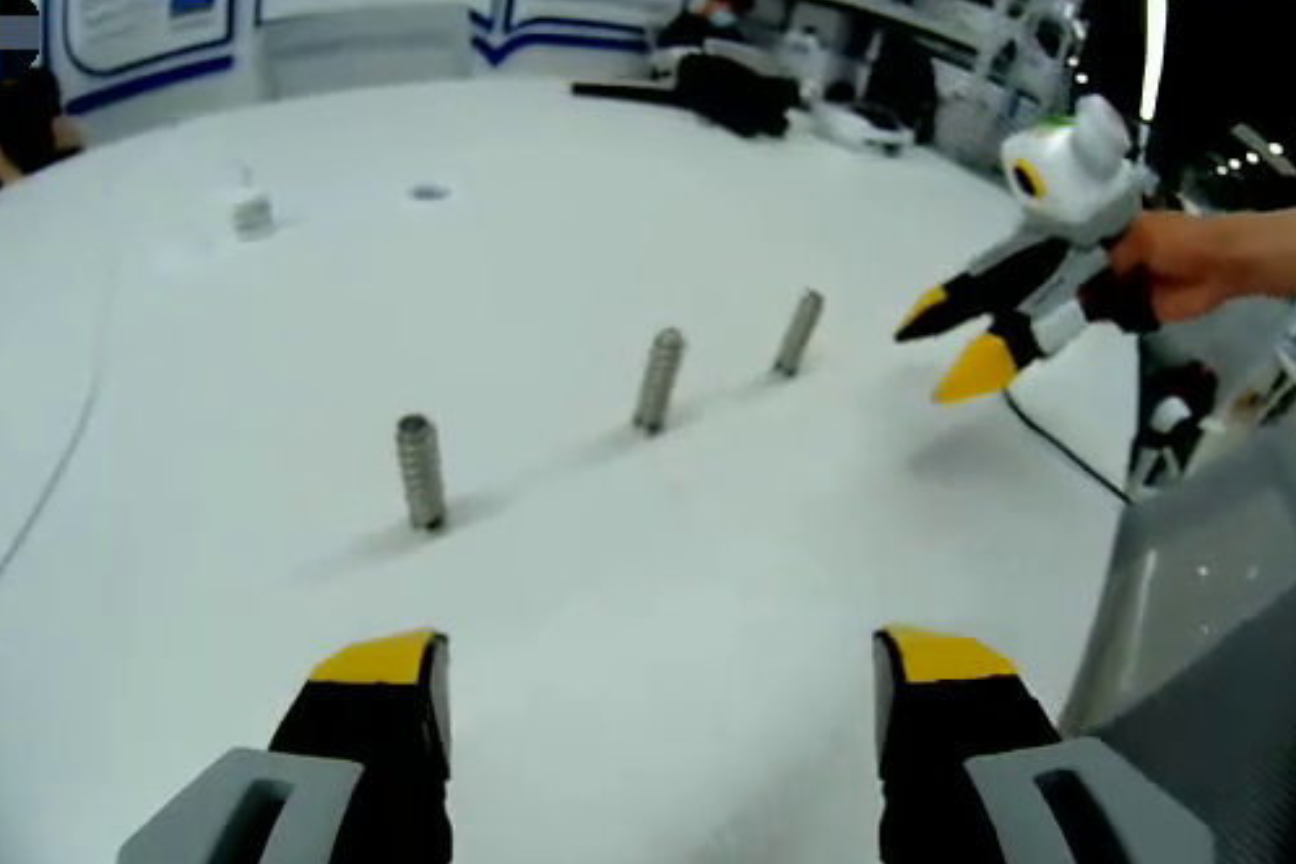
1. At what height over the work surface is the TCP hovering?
8.1 cm.
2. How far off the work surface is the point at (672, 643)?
0.0 cm.
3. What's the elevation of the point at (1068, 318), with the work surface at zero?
11.8 cm.
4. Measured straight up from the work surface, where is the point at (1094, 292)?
13.8 cm.
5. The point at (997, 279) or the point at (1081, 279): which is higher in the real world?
The point at (1081, 279).
